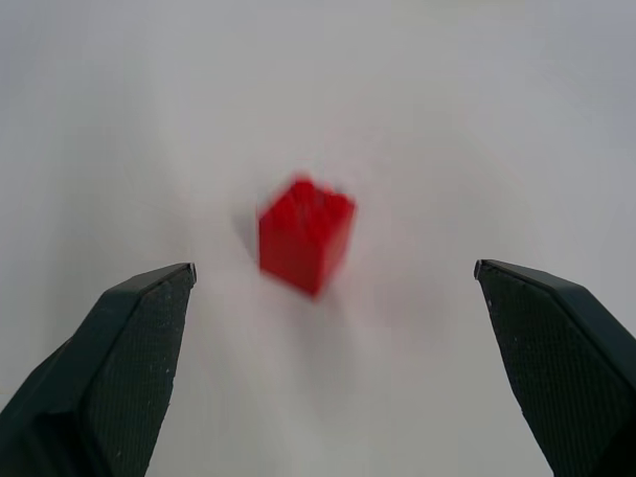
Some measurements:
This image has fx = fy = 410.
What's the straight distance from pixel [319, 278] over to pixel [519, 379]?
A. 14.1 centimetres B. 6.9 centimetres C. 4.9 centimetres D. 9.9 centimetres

D.

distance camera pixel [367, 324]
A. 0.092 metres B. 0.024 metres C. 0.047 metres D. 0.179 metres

D.

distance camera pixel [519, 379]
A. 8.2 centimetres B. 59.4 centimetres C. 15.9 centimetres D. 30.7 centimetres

A.

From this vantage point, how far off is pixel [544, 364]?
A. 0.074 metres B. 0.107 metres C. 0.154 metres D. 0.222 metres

A.

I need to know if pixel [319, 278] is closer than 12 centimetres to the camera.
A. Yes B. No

B.

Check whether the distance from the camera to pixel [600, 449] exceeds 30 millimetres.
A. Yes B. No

A.

